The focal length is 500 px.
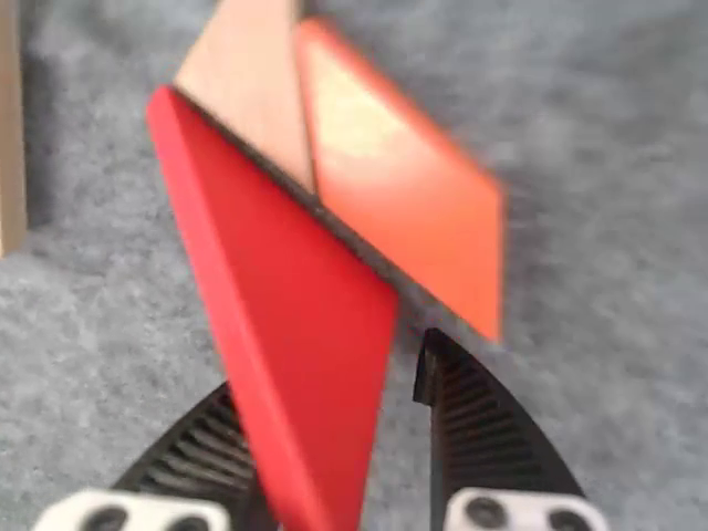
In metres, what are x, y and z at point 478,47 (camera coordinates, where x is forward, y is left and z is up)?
(0.097, -0.025, 0.041)

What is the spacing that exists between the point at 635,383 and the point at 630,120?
0.225ft

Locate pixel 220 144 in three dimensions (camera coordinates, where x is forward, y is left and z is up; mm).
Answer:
(98, 25, 22)

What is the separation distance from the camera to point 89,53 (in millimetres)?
100

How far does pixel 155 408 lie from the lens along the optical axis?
138 mm

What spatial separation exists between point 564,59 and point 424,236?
43 millimetres

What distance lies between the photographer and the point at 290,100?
0.311ft

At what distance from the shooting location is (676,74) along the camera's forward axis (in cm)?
9.8

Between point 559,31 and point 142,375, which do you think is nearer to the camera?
point 559,31

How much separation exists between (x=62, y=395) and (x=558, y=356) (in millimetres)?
131

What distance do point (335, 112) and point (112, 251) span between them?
0.207ft

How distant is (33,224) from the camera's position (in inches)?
4.54

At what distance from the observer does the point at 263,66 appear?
0.304 ft

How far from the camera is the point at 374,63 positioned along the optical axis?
9.9cm

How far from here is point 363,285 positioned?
0.358 ft

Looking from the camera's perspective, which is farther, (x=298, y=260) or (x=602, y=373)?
(x=602, y=373)
